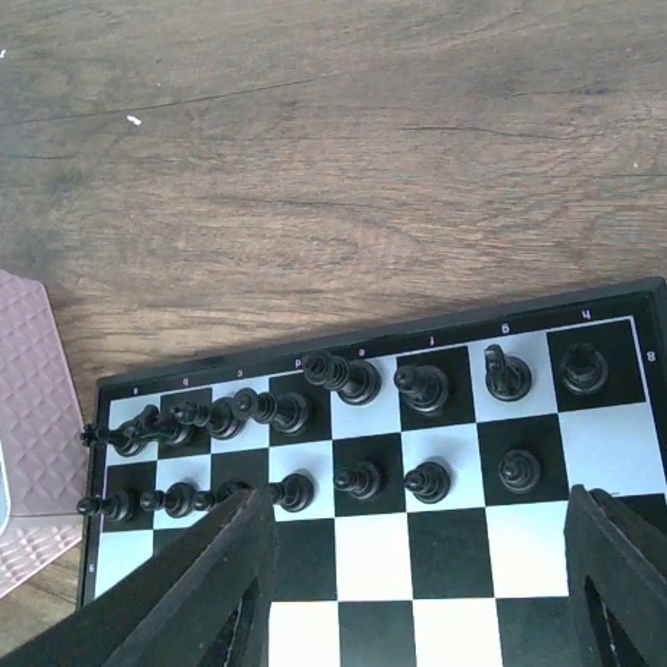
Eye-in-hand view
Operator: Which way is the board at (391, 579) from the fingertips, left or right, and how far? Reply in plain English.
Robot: 10mm to the left to line up with the board at (391, 579).
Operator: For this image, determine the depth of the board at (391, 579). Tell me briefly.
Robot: 216mm from the camera.
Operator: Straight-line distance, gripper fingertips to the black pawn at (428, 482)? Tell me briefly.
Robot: It measures 113mm.
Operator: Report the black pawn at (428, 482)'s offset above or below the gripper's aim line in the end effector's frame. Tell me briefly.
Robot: Go 69mm down.
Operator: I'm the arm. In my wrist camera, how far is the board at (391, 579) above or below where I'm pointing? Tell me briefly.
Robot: 111mm down.
